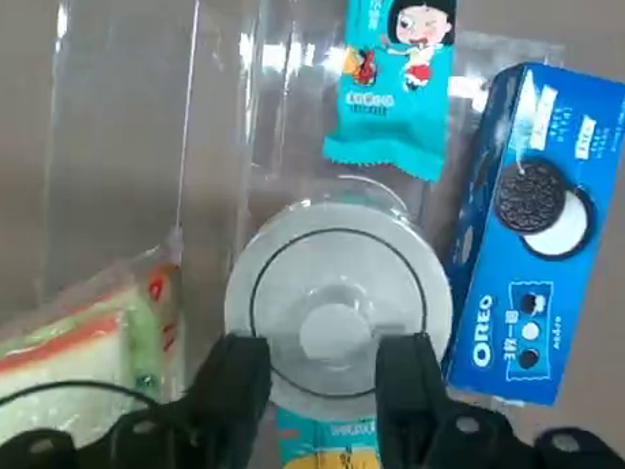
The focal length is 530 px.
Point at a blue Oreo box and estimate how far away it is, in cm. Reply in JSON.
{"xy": [552, 131], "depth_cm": 26.7}
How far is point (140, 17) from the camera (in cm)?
33.5
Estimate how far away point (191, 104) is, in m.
0.341
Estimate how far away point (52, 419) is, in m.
0.161
